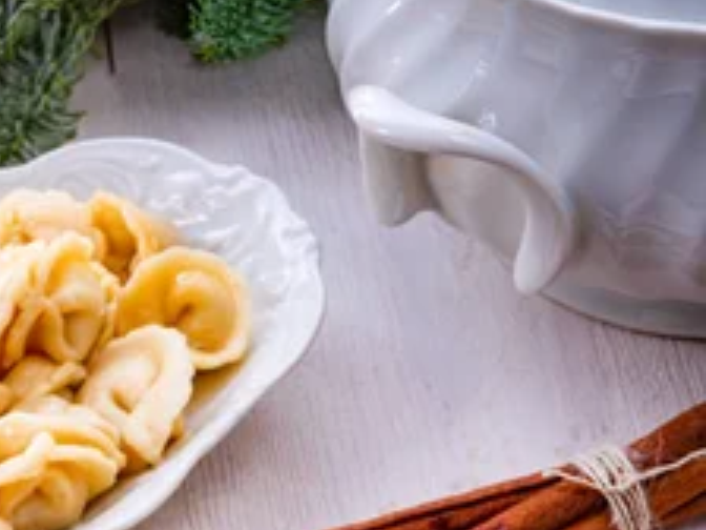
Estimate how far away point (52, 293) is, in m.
1.253
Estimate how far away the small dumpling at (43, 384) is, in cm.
125.1
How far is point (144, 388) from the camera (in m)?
1.246
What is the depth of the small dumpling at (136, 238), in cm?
129.5
